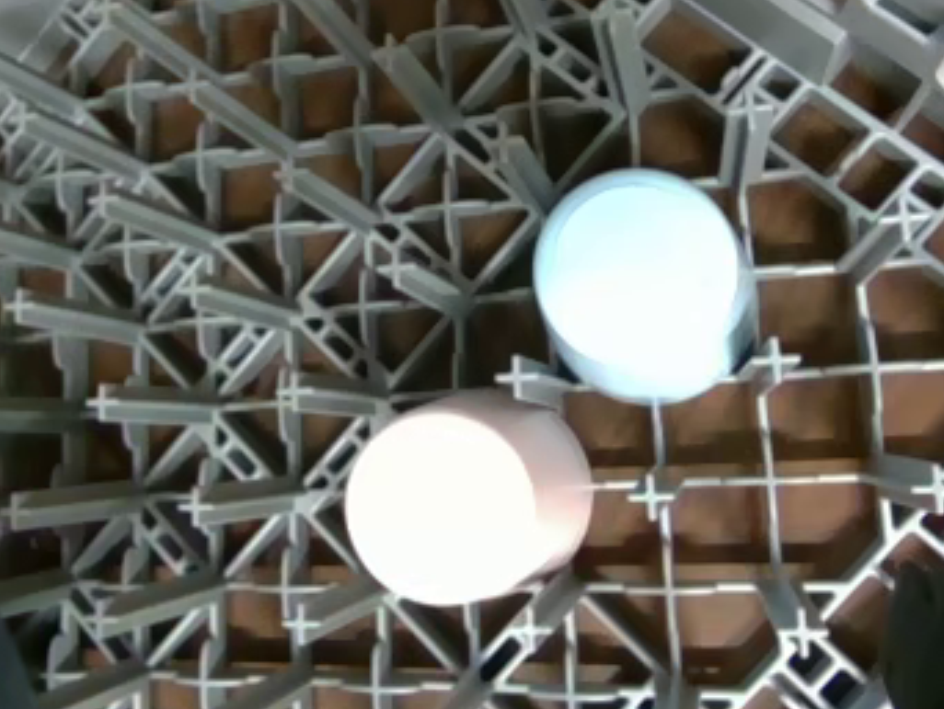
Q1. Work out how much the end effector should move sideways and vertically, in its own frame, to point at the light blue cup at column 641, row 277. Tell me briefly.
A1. Go 2.3 inches to the right and 0.9 inches down.

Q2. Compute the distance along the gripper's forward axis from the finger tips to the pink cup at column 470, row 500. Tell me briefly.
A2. About 5.7 inches along the axis.

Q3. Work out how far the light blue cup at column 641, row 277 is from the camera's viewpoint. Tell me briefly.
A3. About 9.9 inches.

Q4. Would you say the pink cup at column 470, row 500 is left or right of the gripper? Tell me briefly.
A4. Hmm, right.

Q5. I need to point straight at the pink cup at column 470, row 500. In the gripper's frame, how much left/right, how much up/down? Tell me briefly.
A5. You'd move 0.5 inches to the right and 3.4 inches down.

